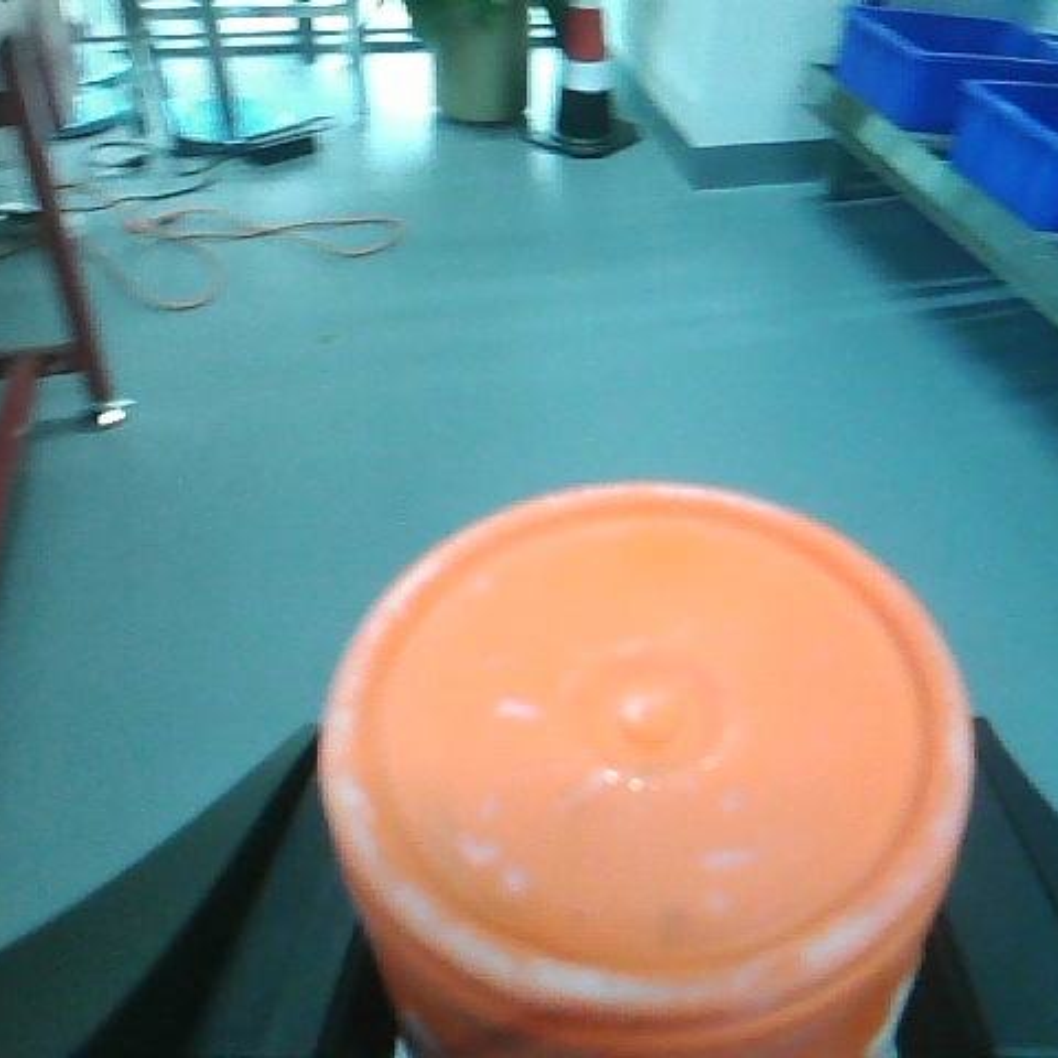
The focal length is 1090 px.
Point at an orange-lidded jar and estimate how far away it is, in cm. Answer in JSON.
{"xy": [646, 750], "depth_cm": 9.2}
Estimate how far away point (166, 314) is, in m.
2.07
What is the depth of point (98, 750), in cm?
133.4
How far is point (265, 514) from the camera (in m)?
1.67
